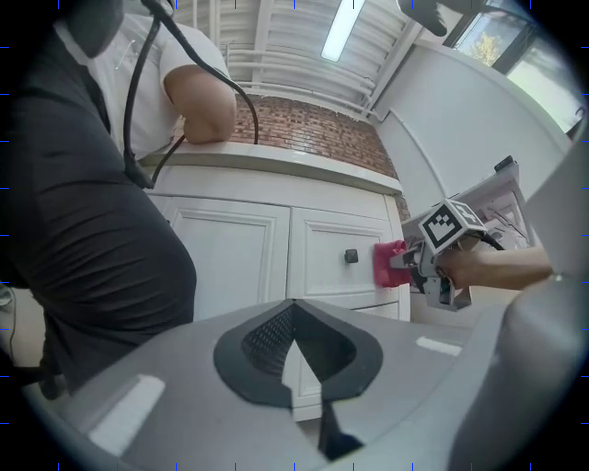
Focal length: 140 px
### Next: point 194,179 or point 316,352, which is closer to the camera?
point 316,352

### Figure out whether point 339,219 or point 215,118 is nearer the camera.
point 215,118

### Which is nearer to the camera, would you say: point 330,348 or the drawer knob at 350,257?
point 330,348

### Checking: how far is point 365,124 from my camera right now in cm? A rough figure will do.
157 centimeters

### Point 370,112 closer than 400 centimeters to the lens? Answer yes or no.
yes

